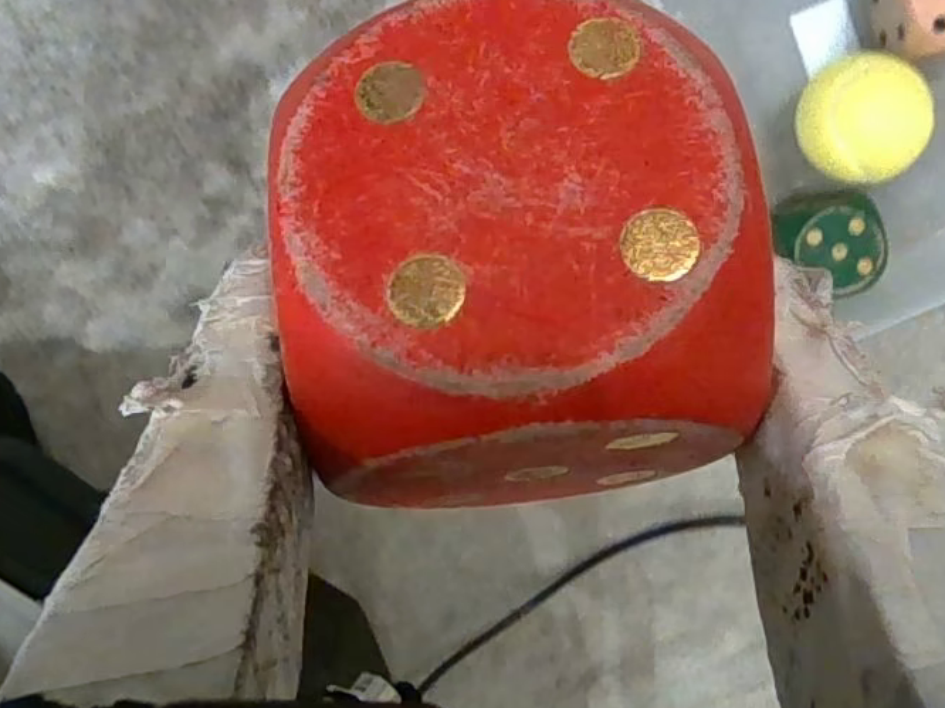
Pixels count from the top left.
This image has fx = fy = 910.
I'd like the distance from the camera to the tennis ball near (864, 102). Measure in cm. 43.5
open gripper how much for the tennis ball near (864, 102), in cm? 6.5
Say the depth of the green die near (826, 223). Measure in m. 0.455
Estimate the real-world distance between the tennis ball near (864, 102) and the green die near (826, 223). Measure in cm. 6.0
